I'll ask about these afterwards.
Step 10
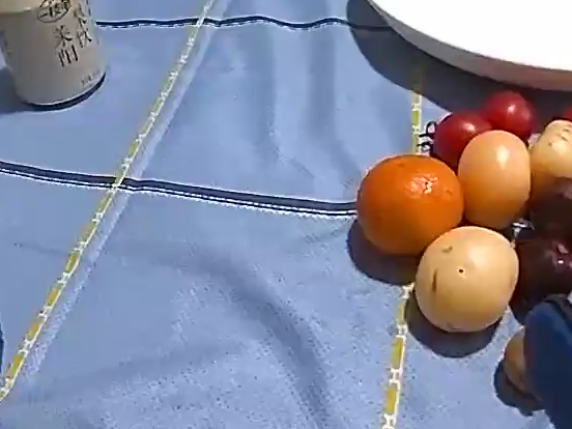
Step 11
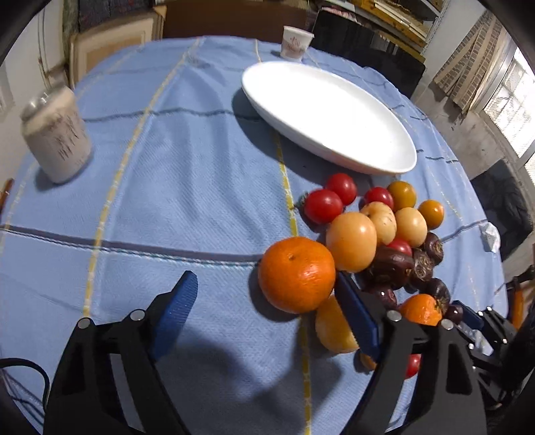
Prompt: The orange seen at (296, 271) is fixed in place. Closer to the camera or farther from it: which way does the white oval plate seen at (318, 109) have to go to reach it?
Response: closer

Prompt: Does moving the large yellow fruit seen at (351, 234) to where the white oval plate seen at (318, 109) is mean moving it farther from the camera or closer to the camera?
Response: farther

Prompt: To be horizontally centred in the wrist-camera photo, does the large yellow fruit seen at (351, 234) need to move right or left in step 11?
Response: left

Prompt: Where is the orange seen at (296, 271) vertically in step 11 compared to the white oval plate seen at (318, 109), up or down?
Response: down

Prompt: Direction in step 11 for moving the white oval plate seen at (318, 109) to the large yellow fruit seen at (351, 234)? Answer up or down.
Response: down

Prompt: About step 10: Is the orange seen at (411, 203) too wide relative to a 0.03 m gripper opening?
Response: Yes.

